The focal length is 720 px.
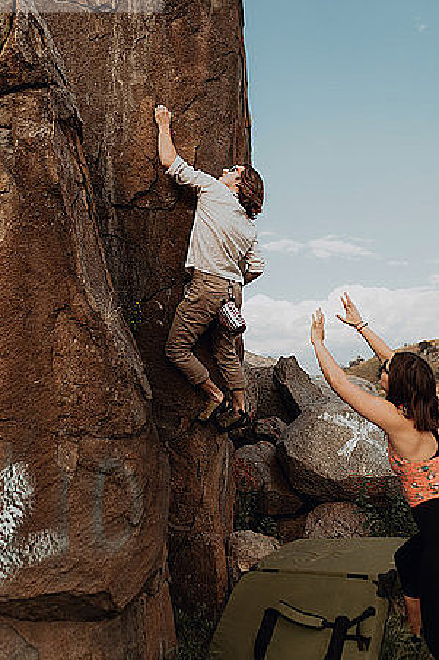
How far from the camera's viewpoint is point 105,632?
407 centimetres

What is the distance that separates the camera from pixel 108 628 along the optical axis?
409cm

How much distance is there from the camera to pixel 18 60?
4.10 metres

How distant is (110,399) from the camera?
13.5ft

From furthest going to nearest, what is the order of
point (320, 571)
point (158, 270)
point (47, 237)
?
point (158, 270)
point (320, 571)
point (47, 237)

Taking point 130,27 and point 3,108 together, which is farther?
point 130,27

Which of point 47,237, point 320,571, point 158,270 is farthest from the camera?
point 158,270

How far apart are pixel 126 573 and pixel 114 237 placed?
8.92 feet

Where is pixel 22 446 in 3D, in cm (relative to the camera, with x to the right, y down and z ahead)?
(-108, 63, 393)

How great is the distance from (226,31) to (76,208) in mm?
2555

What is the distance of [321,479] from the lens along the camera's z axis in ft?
25.5

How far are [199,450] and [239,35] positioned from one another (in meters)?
3.57

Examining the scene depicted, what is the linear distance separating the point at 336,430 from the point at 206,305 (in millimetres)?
3323

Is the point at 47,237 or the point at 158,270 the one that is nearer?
the point at 47,237

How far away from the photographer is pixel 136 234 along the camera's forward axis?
228 inches

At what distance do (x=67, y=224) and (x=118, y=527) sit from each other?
1.76 m

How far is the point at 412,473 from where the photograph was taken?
4037 mm

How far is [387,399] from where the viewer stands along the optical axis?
13.9 ft

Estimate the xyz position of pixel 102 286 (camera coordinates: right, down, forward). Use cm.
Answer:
(-70, -26, 435)

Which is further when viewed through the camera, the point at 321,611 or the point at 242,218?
the point at 242,218

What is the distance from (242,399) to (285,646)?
203cm

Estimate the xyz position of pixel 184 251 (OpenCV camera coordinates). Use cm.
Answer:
(-28, -63, 578)

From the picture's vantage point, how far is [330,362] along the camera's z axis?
13.7ft
